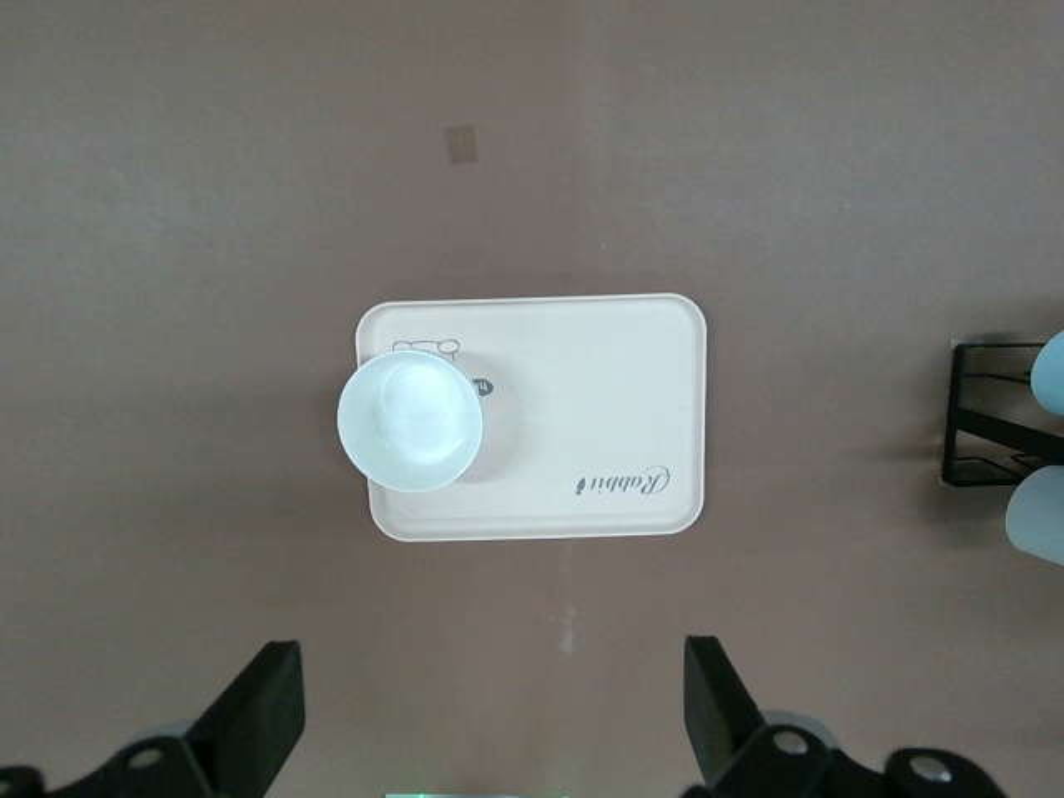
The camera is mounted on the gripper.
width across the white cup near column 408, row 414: 11.7 cm
